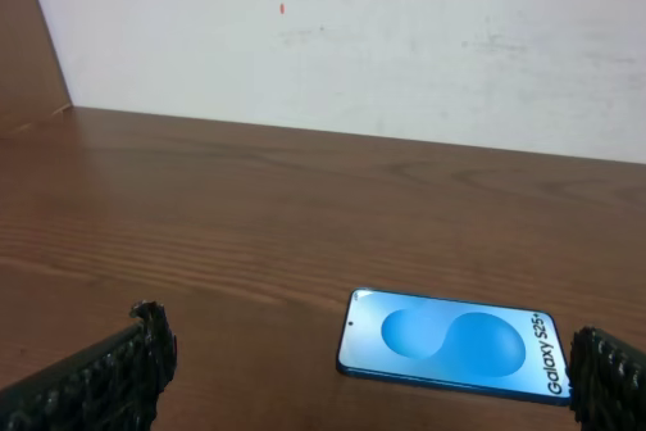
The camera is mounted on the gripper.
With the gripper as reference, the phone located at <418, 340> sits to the right.
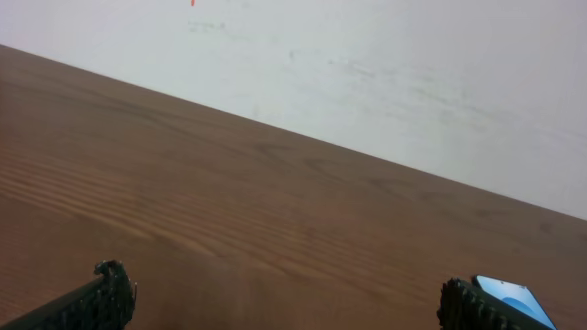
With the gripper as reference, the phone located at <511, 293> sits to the right.
